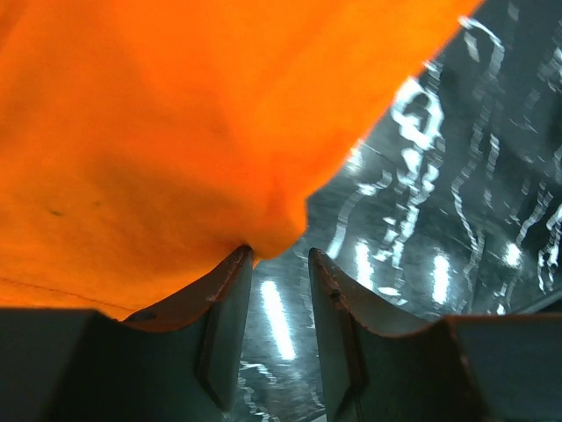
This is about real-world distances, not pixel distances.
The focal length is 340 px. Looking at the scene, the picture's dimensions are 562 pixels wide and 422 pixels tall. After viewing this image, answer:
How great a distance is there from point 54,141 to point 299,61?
8.7 centimetres

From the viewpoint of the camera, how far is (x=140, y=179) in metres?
0.121

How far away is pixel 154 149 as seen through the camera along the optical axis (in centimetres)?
11.8

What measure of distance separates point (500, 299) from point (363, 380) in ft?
0.798

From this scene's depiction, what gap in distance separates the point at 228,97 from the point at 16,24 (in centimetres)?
6.1

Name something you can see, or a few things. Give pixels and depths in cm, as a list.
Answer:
- orange cloth (176, 132): 11.9 cm

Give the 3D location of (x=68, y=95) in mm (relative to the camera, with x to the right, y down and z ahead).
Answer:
(-66, -37, 105)

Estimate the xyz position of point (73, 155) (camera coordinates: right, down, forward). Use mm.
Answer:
(-69, -19, 112)

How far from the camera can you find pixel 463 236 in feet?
0.671

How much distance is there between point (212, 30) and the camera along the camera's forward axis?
110 millimetres

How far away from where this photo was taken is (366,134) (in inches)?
5.91

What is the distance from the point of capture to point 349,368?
0.226 feet

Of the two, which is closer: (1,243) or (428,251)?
(1,243)

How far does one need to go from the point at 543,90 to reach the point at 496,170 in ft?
0.151

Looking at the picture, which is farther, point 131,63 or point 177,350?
point 131,63

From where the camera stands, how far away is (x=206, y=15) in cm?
10.7

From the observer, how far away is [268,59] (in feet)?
0.395
